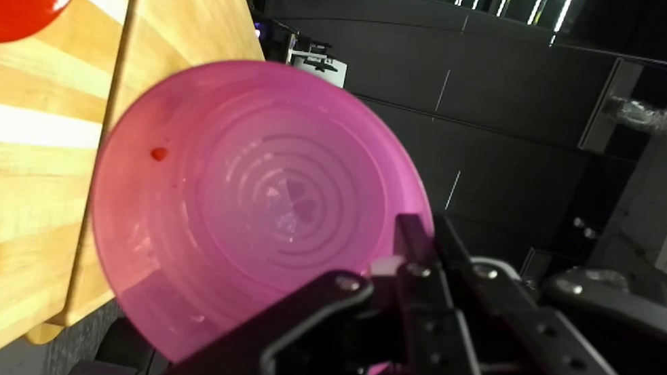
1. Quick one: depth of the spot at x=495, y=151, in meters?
Approx. 5.508 m
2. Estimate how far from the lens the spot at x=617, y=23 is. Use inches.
Approx. 200.0 in
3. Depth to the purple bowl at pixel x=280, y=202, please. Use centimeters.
Approx. 18.5 cm
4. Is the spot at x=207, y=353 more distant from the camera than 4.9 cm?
Yes
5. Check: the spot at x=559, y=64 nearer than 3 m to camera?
No
